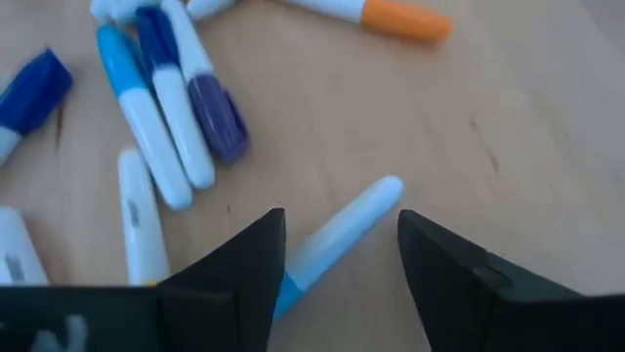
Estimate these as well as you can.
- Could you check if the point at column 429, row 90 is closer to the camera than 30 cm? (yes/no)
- yes
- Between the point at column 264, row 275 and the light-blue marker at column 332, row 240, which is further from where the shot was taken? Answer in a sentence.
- In this photo, of the light-blue marker at column 332, row 240 and the point at column 264, row 275, the more distant one is the light-blue marker at column 332, row 240.
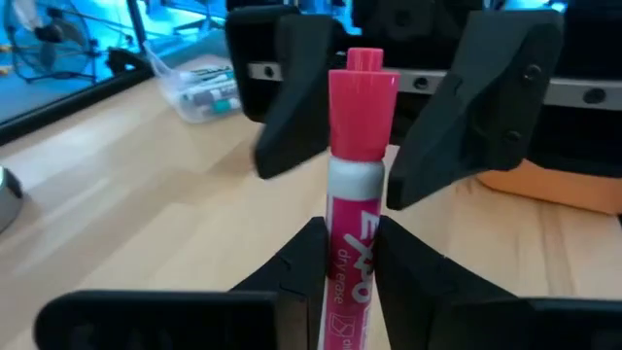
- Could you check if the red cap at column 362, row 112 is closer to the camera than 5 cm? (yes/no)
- no
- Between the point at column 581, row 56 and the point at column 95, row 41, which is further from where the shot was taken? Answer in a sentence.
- In this photo, of the point at column 95, row 41 and the point at column 581, row 56, the more distant one is the point at column 95, row 41.
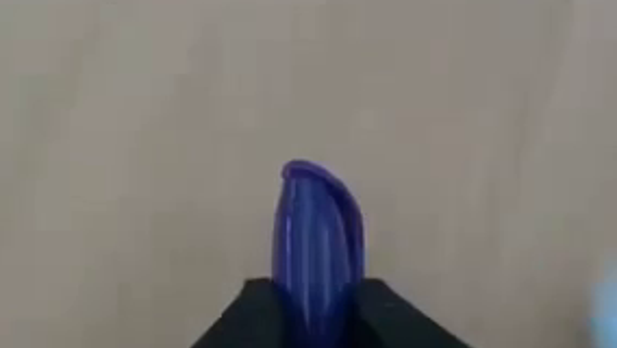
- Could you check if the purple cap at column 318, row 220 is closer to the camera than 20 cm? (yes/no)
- yes
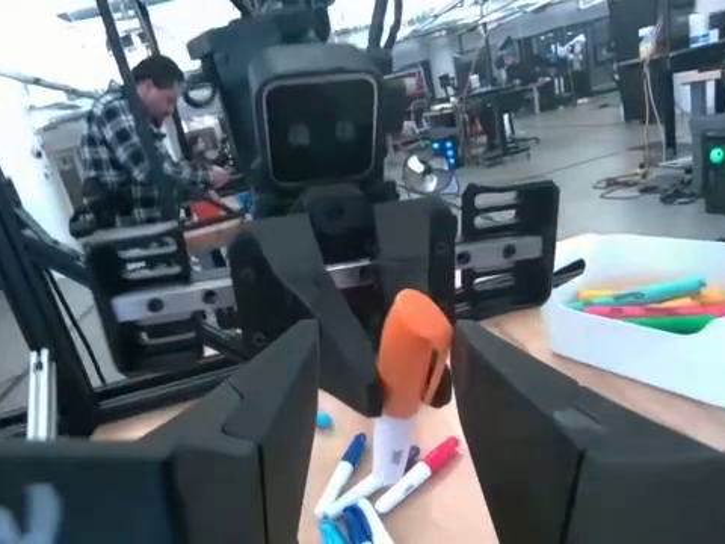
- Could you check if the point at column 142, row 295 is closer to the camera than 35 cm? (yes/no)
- yes
